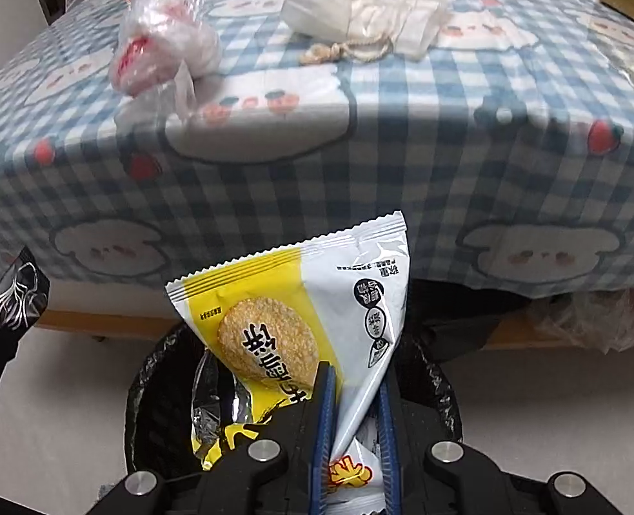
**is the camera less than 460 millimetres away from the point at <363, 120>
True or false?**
True.

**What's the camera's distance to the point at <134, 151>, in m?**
0.211 metres.

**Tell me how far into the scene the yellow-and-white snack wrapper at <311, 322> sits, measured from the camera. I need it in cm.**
12.4 centimetres.

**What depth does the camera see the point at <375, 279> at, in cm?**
11.9 centimetres.

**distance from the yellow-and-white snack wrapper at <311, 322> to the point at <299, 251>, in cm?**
2.4 centimetres.

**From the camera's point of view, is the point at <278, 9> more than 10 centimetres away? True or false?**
True.

